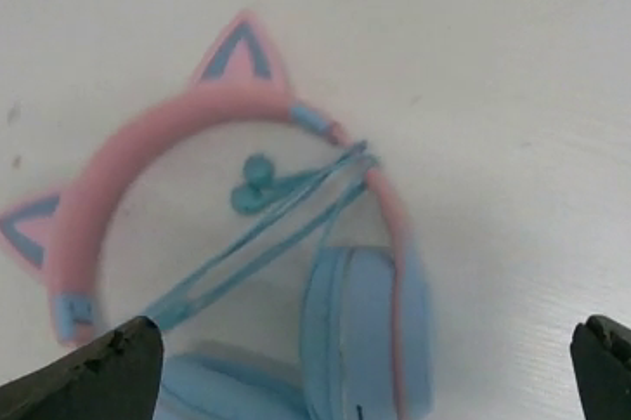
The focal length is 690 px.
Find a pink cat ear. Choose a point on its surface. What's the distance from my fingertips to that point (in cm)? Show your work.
Where the fingertips would meet: pixel (362, 331), depth ~ 14.9 cm
Pink cat ear: pixel (241, 54), depth ~ 36.5 cm
Ahead = object depth - fingertip depth = 36.5 - 14.9 = 21.6 cm
Right of the fingertips ~ -6.7 cm
Down from the fingertips ~ -11.3 cm
Straight-line distance = sqrt(ahead**2 + right**2 + down**2) = sqrt(21.6**2 + (-6.7)**2 + (-11.3)**2) = 25.3 cm
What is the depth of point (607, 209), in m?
0.339
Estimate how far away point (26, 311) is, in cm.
36.9
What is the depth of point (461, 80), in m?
0.352
